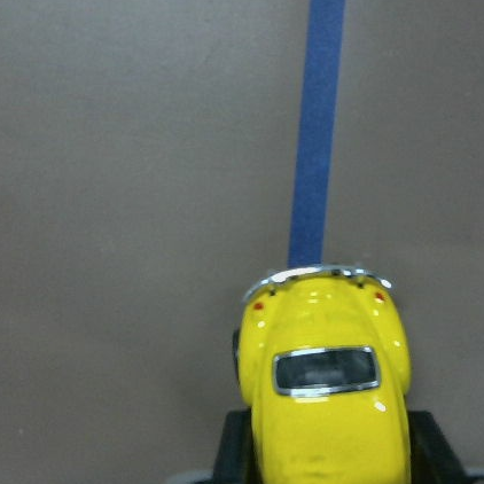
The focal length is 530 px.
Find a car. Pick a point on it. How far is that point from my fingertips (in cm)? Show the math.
Where the fingertips would meet: at (328, 442), depth ≈ 16.0 cm
Car: at (321, 350), depth ≈ 13.4 cm
Ahead = object depth - fingertip depth = 13.4 - 16.0 = -2.6 cm
Right of the fingertips ≈ -0.4 cm
Down from the fingertips ≈ -3.2 cm
Straight-line distance = √(ahead² + right² + down²) = √((-2.6)² + (-0.4)² + (-3.2)²) = 4.1 cm
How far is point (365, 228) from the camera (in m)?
0.163
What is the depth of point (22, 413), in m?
0.171
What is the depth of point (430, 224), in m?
0.163
